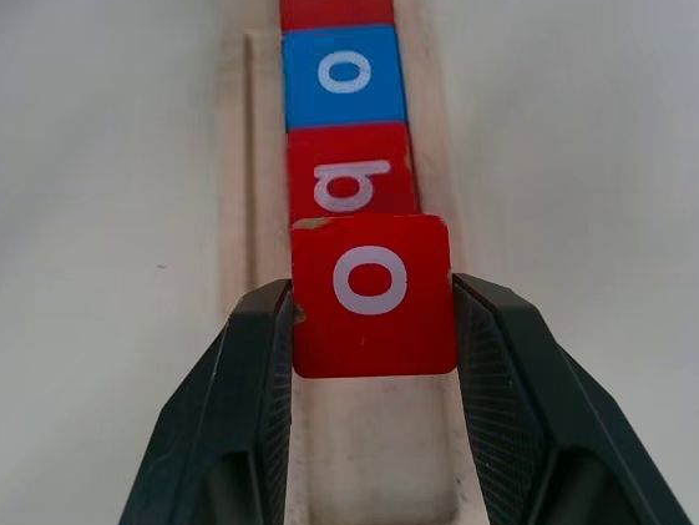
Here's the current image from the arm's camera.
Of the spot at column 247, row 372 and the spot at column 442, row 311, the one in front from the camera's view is the spot at column 247, row 372.
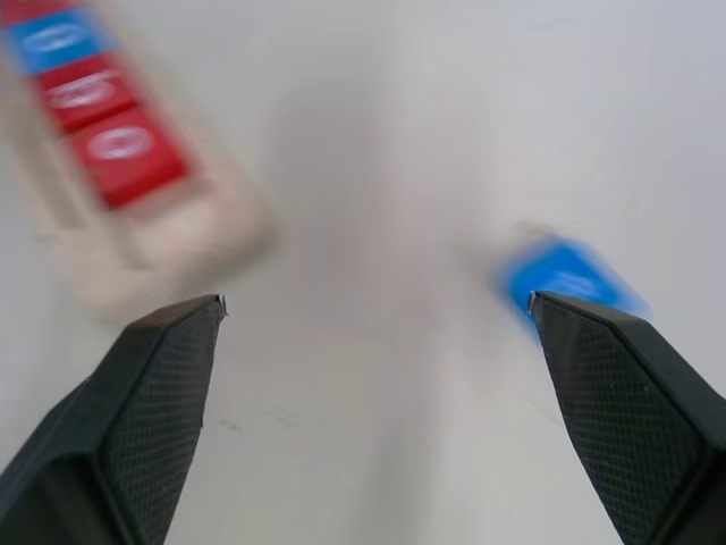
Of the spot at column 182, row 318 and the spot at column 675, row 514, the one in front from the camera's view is the spot at column 675, row 514.
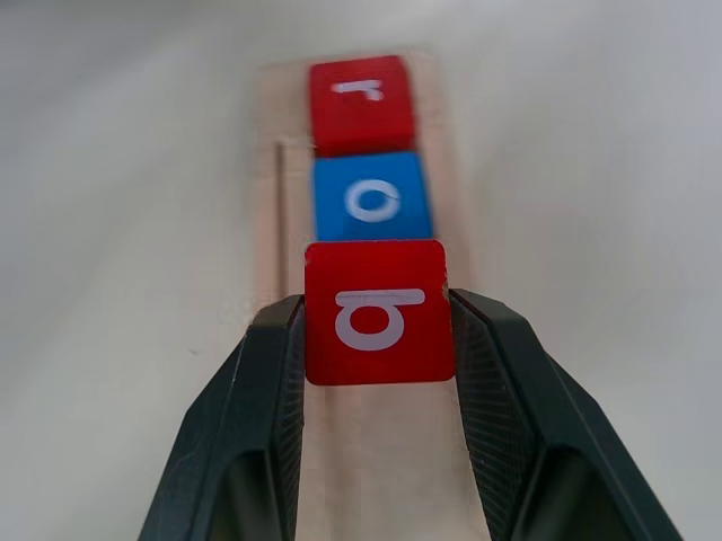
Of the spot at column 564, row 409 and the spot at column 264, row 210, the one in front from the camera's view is the spot at column 564, row 409.
